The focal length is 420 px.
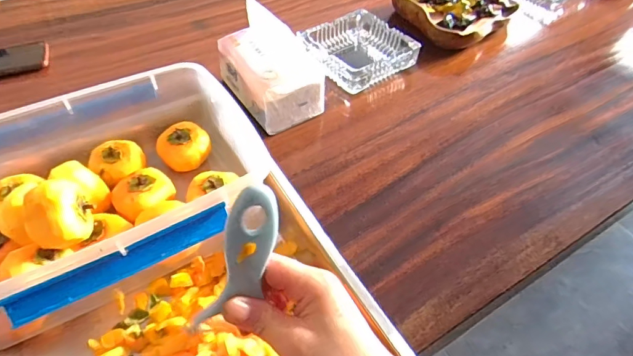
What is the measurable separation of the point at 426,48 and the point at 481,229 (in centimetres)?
38.3

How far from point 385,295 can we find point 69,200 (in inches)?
12.28

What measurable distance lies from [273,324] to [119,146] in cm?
33.1

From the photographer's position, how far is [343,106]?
65.5 cm

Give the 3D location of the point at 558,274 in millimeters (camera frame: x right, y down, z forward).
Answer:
(753, 297, 1299)

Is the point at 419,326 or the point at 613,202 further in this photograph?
the point at 613,202

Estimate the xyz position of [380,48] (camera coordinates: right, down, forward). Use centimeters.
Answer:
(11.3, -23.0, 72.8)

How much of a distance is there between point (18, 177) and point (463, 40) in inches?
27.34

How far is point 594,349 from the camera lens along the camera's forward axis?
120.1 centimetres

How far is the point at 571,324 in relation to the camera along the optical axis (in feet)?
4.023

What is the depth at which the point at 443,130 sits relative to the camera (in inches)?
23.56

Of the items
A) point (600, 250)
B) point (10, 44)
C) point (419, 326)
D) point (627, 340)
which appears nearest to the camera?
point (419, 326)

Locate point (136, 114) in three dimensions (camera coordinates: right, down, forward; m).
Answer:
(-0.226, -0.081, 0.523)

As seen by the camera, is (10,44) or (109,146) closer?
(109,146)

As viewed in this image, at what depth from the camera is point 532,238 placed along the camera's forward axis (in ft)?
1.619

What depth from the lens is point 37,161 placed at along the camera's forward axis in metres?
0.513

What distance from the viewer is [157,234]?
1.183 ft

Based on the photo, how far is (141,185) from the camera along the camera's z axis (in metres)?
0.456

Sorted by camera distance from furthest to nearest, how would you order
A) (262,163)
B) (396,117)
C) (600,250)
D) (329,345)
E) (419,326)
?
(600,250), (396,117), (262,163), (419,326), (329,345)

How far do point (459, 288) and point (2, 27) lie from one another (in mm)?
851

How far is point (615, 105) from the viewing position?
2.251 feet

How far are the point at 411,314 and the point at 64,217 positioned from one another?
1.094ft

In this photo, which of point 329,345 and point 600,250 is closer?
point 329,345
